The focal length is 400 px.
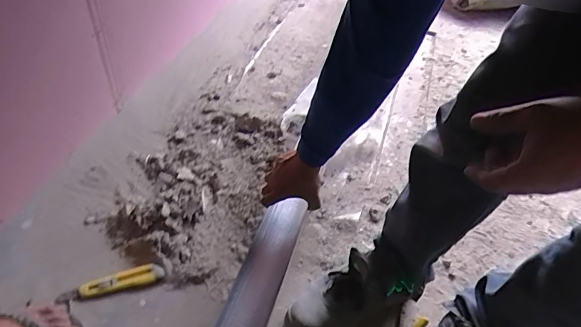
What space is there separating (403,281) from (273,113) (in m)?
0.650

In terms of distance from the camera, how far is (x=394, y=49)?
16.78 inches

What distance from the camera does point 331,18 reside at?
1693 mm

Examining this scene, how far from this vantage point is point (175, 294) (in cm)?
78.4

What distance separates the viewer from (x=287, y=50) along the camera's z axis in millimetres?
1481

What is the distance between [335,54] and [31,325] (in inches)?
26.32

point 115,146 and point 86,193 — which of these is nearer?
point 86,193

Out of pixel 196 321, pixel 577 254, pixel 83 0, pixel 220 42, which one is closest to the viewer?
pixel 577 254

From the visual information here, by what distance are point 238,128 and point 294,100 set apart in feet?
0.700

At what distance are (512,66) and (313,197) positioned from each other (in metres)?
0.409

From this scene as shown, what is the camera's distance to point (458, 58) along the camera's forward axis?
1.555m

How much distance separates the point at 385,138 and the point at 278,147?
32.9cm

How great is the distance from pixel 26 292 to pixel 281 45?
3.702 feet

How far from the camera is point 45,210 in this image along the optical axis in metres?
0.854

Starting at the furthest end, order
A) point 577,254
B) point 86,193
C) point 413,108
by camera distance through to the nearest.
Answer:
point 413,108 → point 86,193 → point 577,254

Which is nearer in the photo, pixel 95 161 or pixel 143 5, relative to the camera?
pixel 95 161

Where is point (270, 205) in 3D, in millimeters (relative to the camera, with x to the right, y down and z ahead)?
(-40, 82, 782)

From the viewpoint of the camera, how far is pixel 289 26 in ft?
5.404

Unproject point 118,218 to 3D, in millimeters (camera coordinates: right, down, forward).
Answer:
(-381, 121, 878)

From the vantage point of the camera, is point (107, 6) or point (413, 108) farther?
point (413, 108)

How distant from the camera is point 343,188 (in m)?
1.036

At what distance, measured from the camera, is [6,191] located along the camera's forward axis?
96.1 cm

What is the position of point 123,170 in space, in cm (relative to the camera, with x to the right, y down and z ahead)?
(-42.9, 1.9, 102.3)
